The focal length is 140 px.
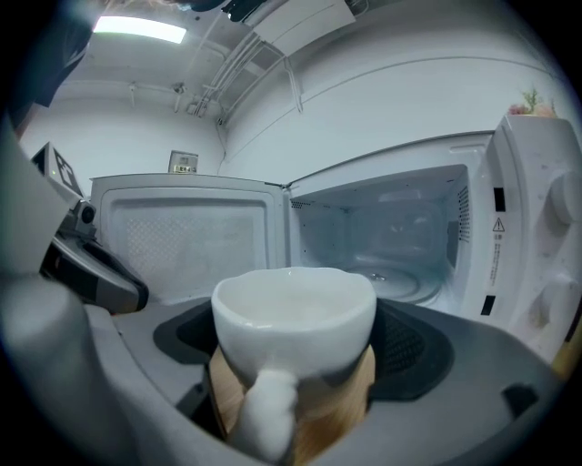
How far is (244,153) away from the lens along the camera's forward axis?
1794mm

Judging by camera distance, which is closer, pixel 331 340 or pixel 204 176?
pixel 331 340

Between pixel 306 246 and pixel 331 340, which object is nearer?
pixel 331 340

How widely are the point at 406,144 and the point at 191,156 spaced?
2826 millimetres

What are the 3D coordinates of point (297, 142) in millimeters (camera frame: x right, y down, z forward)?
(34, -836, 1149)

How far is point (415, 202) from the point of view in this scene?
0.966 feet

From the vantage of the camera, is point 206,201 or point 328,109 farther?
point 328,109

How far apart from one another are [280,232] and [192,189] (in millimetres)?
178

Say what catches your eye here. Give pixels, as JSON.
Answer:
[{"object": "white cup", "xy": [293, 319]}]

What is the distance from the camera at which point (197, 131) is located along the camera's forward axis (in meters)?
1.865

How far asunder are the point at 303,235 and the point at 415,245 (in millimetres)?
313

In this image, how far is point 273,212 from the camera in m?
0.269

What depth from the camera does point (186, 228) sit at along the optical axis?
0.607 feet

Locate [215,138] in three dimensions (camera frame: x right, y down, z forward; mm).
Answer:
(-1497, -1782, 2118)

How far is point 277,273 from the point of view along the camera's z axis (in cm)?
10.8

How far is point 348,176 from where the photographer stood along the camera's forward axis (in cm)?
18.0

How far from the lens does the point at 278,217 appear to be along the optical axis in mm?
277

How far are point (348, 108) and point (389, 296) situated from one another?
126.4 cm
